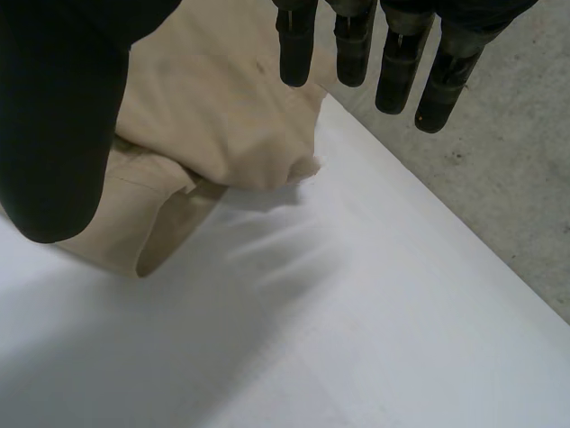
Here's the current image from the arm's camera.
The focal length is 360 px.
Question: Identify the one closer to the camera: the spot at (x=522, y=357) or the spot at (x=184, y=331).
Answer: the spot at (x=184, y=331)

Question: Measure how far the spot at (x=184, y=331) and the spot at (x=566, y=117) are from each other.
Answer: approximately 62.2cm

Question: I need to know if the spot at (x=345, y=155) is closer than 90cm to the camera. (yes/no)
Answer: yes

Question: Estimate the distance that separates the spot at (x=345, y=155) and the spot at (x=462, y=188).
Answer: approximately 25.0cm

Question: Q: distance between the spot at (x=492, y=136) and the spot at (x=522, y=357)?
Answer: approximately 34.9cm

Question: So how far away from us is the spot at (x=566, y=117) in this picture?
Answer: approximately 53.9cm

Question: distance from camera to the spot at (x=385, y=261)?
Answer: approximately 42.2cm

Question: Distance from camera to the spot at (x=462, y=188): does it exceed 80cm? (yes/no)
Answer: no

